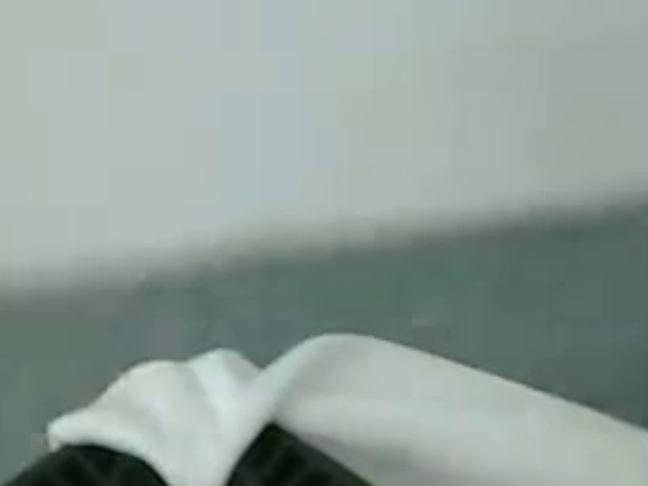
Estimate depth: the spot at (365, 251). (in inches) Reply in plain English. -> Around 20 inches.
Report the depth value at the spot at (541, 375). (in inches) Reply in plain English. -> Depth: 18 inches.
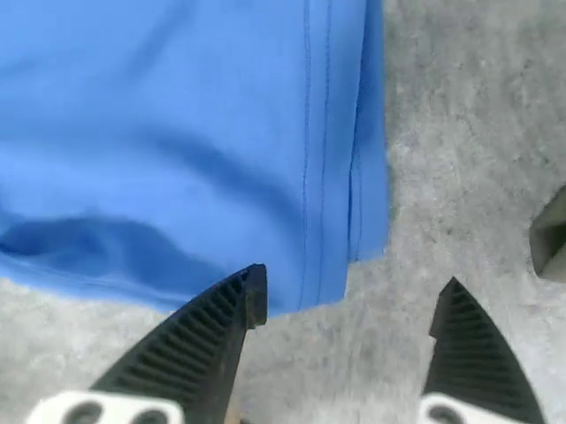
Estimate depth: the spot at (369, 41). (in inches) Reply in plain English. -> Around 5 inches.
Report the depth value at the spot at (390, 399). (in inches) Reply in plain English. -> Depth: 8 inches.
